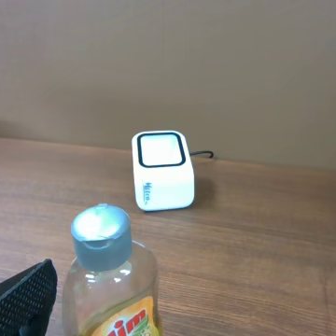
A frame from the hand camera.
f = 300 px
**Figure out the depth difference between the point at (x=45, y=120) and the closer point at (x=67, y=256)
A rough figure will do. Write numbers in words.**
three hundred fifty-two millimetres

**From where the camera stands, is the point at (x=65, y=97) or the point at (x=241, y=182) closer?**
the point at (x=241, y=182)

**I'd like to know the distance between the point at (x=319, y=16) and the point at (x=104, y=117). A rough figure will do. Write numbers in words.**
four hundred sixty-nine millimetres

**Please identify which of the point at (x=104, y=117) and the point at (x=269, y=42) is nearest the camera.**
the point at (x=269, y=42)

**Depth of the point at (x=319, y=16) from the viewer? A rough figure will do. Write numbers in words.**
four hundred eighty-one millimetres

